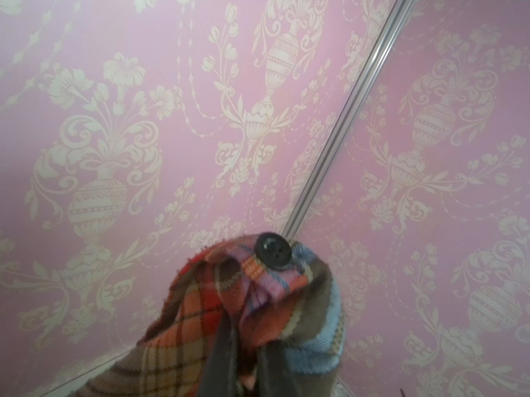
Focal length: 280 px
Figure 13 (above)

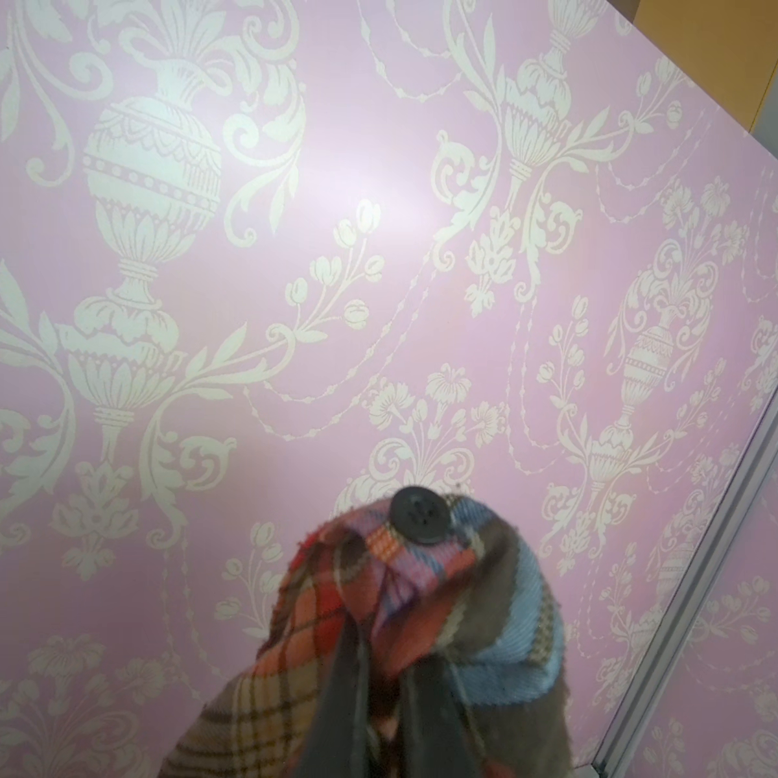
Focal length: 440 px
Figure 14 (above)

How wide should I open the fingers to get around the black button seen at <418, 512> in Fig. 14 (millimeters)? 13
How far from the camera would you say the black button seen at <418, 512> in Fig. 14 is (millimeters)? 88
